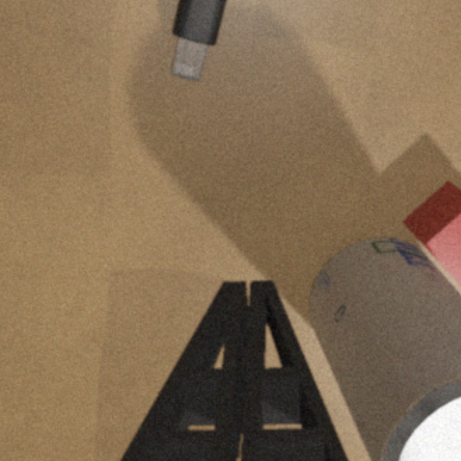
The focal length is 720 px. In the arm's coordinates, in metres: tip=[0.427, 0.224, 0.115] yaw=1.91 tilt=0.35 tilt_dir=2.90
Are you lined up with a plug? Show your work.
Plug: at (202, 2)
Where the gripper would land: (189, 101)
Offset right in the picture ≈ 0.007 m
Offset up in the picture ≈ 0.041 m
Picture right, in the arm's axes = (cos(yaw), sin(yaw)) = (cos(1.91), sin(1.91)) = (-0.333, 0.943)
Picture up, in the arm's axes = (-sin(yaw), cos(yaw)) = (-0.943, -0.333)
Move = offset right × picture right + offset up × picture up = 0.007 × (-0.333, 0.943) + 0.041 × (-0.943, -0.333) = (-0.041, -0.007) m
New position = tip + move = (0.427, 0.224) + (-0.041, -0.007) = (0.386, 0.217) m
Distance to move = √((-0.041)² + (-0.007)²) = 0.042 m
Lined up (within 0.02 m)? 0.042 ≥ 0.02, so no
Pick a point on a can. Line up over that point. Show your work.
Can: at (430, 387)
Where the gripper would land: (189, 101)
Offset right in the picture ≈ 0.066 m
Offset up in the picture ≈ -0.072 m
Picture right, in the arm's axes = (cos(yaw), sin(yaw)) = (cos(1.91), sin(1.91)) = (-0.333, 0.943)
Picture up, in the arm's axes = (-sin(yaw), cos(yaw)) = (-0.943, -0.333)
Move = offset right × picture right + offset up × picture up = 0.066 × (-0.333, 0.943) + (-0.072) × (-0.943, -0.333) = (0.046, 0.086) m
New position = tip + move = (0.427, 0.224) + (0.046, 0.086) = (0.473, 0.310) m
Distance to move = √(0.046² + 0.086²) = 0.098 m
Lined up before the move (within 0.02 m)? 0.098 ≥ 0.02, so no
